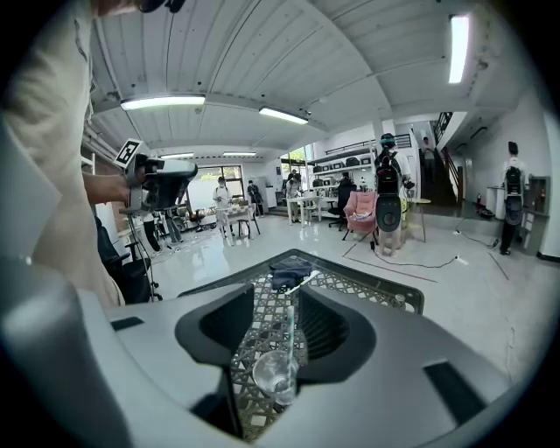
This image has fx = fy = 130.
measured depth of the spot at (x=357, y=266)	150 centimeters
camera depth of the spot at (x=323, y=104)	226 centimeters
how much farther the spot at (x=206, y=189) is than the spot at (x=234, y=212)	249 centimeters
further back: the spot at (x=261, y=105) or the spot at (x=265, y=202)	the spot at (x=265, y=202)
